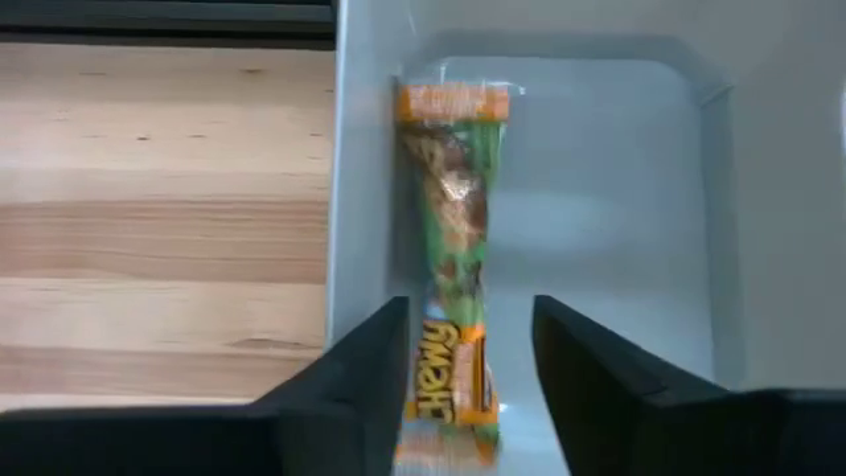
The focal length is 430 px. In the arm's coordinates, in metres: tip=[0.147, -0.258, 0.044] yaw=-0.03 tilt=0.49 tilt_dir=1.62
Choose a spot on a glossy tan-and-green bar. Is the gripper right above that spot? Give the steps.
Glossy tan-and-green bar: at (452, 225)
Where the gripper would land: (470, 311)
Offset right in the picture ≈ -0.005 m
Offset up in the picture ≈ 0.022 m
Picture right, in the arm's axes = (cos(yaw), sin(yaw)) = (cos(-0.03), sin(-0.03)) = (1.000, -0.030)
Picture up, in the arm's axes = (-sin(yaw), cos(yaw)) = (0.030, 1.000)
Move = offset right × picture right + offset up × picture up = -0.005 × (1.000, -0.030) + 0.022 × (0.030, 1.000) = (-0.004, 0.022) m
Target = tip + move = (0.147, -0.258) + (-0.004, 0.022) = (0.143, -0.236) m
Distance to move = √((-0.004)² + 0.022²) = 0.022 m
Lined up (within 0.02 m)? 0.022 ≥ 0.02, so no
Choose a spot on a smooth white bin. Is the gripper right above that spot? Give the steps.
Smooth white bin: at (740, 198)
Where the gripper would land: (470, 311)
Offset right in the picture ≈ 0.105 m
Offset up in the picture ≈ 0.040 m
Picture right, in the arm's axes = (cos(yaw), sin(yaw)) = (cos(-0.03), sin(-0.03)) = (1.000, -0.030)
Picture up, in the arm's axes = (-sin(yaw), cos(yaw)) = (0.030, 1.000)
Move = offset right × picture right + offset up × picture up = 0.105 × (1.000, -0.030) + 0.040 × (0.030, 1.000) = (0.106, 0.037) m
Target = tip + move = (0.147, -0.258) + (0.106, 0.037) = (0.253, -0.221) m
Distance to move = √(0.106² + 0.037²) = 0.112 m
Lined up (within 0.02 m)? 0.112 ≥ 0.02, so no
